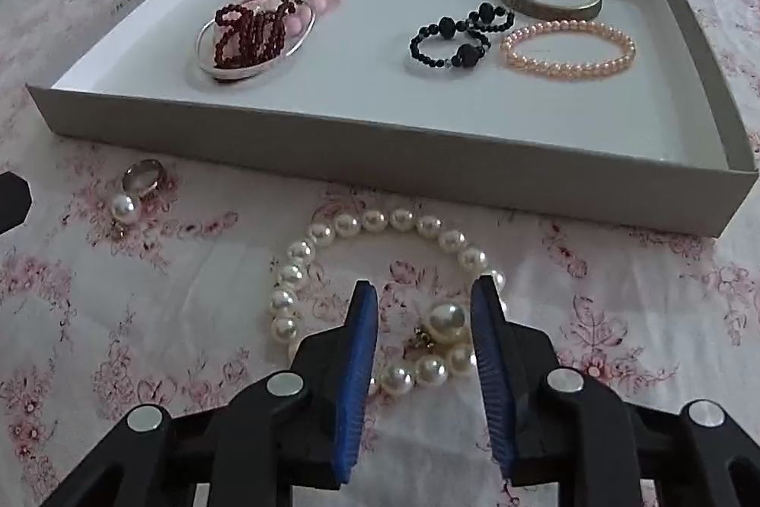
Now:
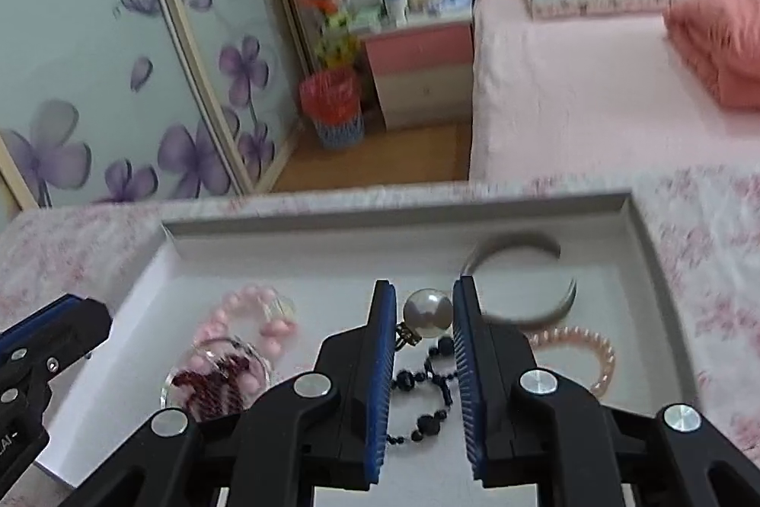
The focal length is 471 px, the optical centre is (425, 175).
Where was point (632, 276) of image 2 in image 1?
[651, 9]
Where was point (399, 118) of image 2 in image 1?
out of view
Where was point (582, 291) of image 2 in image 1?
[608, 7]
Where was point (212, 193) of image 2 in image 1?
hidden
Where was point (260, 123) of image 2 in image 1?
out of view
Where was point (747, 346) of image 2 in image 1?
[748, 86]
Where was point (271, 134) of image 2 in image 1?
out of view
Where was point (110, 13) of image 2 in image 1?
out of view
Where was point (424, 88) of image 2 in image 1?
out of view
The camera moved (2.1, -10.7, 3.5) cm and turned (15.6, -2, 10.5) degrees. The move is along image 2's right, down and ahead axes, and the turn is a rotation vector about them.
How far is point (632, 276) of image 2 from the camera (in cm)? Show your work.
Match in image 1: (651, 9)
Lens distortion: too large to triangulate
Depth ≈ 22.9 cm
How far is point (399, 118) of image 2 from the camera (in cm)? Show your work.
Match in image 1: out of view, so can't triangulate
Depth ≈ 202.3 cm
